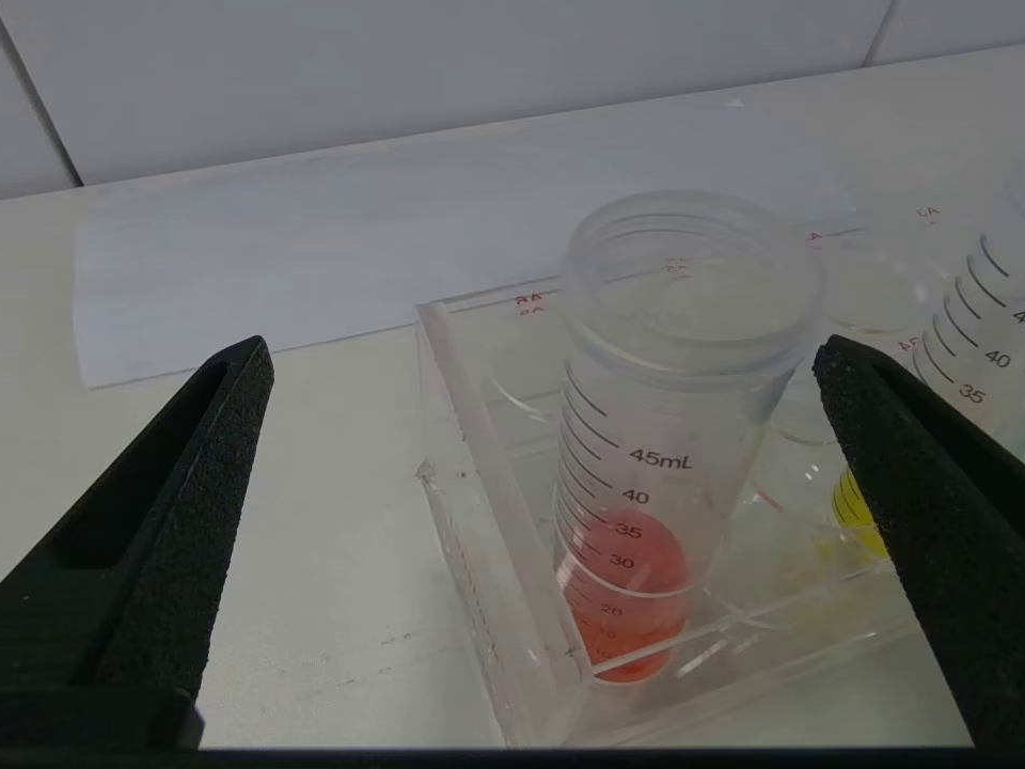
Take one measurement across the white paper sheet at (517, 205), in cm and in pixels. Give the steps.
Actual size: about 31.7 cm
Endpoints: (74, 294), (808, 148)
Size in the image = sqrt((808 - 74)^2 + (294 - 148)^2) = 748 px
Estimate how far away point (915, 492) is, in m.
0.090
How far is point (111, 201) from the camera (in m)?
0.271
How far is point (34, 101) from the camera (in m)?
0.260
